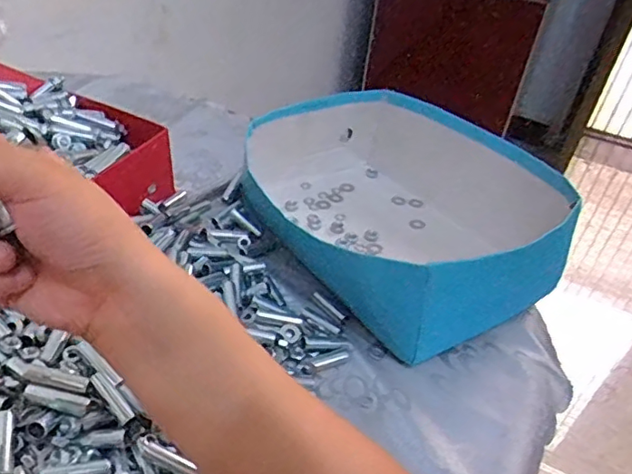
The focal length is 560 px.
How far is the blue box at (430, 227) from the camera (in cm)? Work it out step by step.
Endpoints: (306, 101), (520, 315)
Actual span: about 29.9 cm
Span in the image = sqrt((520 - 306)^2 + (315 - 101)^2) = 303 px
Distance = focal length * actual span / span in the image = 560 * 29.9 / 303 = 55.3 cm
